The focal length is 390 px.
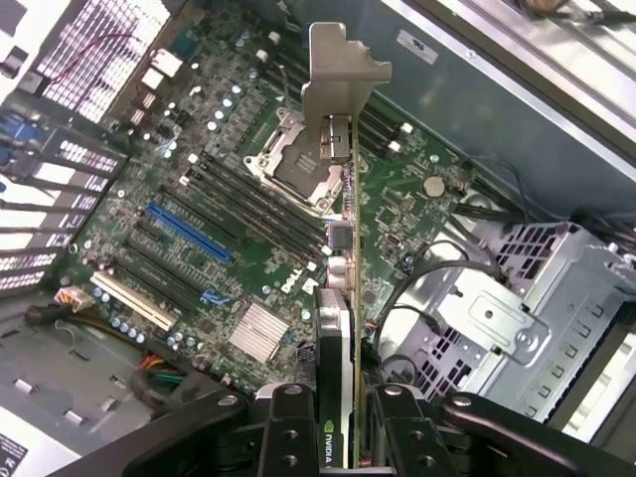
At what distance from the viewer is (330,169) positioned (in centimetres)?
37.0

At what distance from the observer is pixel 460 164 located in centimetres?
37.5

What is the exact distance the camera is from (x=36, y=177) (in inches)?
10.79

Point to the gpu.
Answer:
[338, 299]

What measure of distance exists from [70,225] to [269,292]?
7.50 inches

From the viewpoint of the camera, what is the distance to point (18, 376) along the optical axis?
258mm

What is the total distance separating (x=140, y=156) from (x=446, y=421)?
36.1 centimetres

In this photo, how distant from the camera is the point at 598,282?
30.0cm

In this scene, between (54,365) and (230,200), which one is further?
(230,200)

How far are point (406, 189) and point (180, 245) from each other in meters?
0.224

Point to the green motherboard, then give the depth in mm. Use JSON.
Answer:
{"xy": [230, 219], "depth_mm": 371}

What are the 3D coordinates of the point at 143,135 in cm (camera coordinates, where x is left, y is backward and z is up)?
(16.3, -36.5, 10.1)

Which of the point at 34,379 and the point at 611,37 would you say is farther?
the point at 611,37

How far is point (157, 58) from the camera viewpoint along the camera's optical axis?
339mm

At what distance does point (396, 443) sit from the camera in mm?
80

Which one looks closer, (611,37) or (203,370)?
(203,370)

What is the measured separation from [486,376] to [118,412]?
10.94 inches

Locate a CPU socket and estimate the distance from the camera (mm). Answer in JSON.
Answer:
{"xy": [294, 164], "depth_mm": 371}

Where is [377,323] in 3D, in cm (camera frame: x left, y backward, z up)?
(-5.7, -37.5, -7.7)

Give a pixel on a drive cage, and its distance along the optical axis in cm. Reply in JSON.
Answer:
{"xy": [497, 318], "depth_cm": 30.0}

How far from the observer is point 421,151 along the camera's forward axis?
377mm
